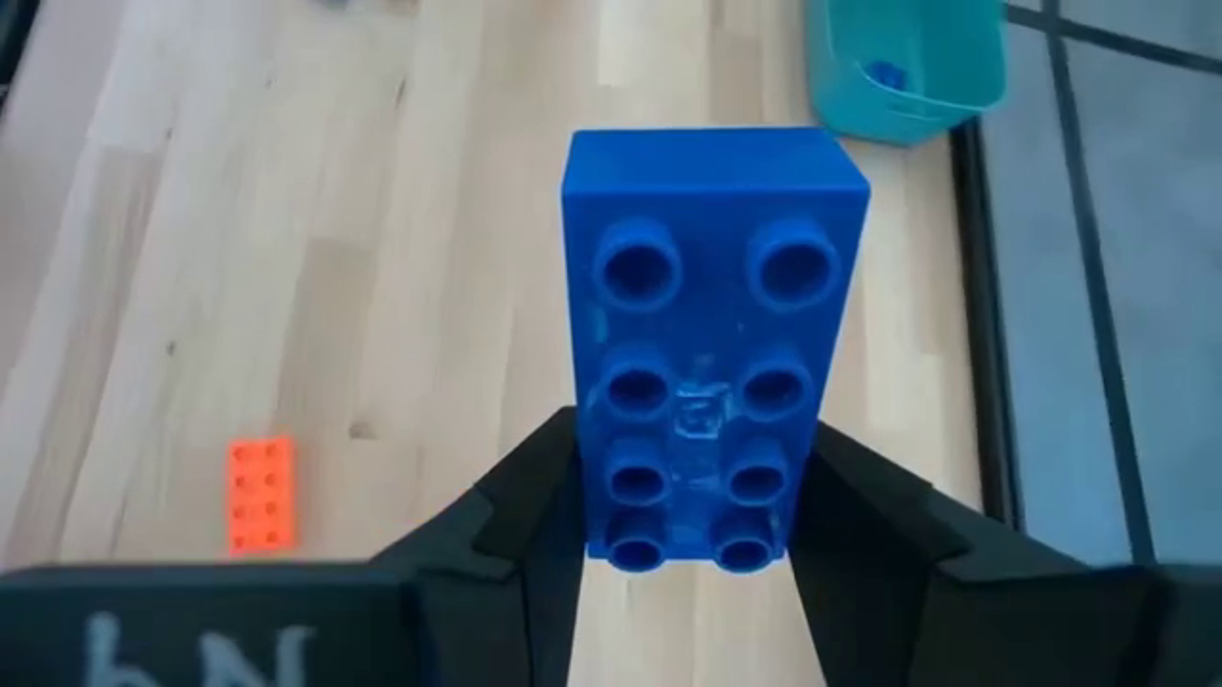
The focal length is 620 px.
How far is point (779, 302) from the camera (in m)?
0.069
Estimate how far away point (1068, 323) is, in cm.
158.7
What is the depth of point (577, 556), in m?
0.095
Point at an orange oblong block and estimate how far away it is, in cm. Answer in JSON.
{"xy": [260, 483], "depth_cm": 35.4}
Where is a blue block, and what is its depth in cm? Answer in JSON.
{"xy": [715, 212], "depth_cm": 6.6}
